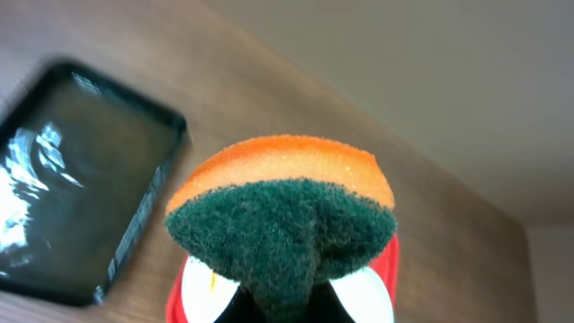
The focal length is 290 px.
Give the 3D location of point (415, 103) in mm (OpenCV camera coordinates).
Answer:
(277, -126, 629)

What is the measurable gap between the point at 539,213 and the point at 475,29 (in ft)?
2.35

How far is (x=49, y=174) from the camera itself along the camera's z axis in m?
0.36

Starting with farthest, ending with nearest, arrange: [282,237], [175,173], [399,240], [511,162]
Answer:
[511,162] > [399,240] > [175,173] > [282,237]

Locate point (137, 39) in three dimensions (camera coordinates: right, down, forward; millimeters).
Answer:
(-242, -198, 470)

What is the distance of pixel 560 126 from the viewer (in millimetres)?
574

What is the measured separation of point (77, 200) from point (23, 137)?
9.9cm

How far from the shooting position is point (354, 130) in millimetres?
668

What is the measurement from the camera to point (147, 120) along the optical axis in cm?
43.4

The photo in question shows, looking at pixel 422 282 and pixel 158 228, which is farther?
pixel 422 282

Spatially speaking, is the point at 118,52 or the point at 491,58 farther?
the point at 491,58

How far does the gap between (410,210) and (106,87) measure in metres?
0.66

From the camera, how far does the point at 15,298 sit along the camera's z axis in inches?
12.32

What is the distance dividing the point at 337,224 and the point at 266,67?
0.57m

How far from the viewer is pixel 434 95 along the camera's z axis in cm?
59.6

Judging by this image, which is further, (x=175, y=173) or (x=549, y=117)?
(x=549, y=117)

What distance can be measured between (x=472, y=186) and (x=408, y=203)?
11.54 inches

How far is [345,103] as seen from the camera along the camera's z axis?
0.68 meters

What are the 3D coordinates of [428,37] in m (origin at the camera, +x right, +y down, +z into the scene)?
(0.240, -0.211, 0.491)

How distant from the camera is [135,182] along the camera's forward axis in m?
0.40

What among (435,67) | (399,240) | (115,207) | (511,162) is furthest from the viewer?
(511,162)

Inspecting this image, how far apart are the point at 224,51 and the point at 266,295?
1.814 feet

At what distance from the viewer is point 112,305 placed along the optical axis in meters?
0.35
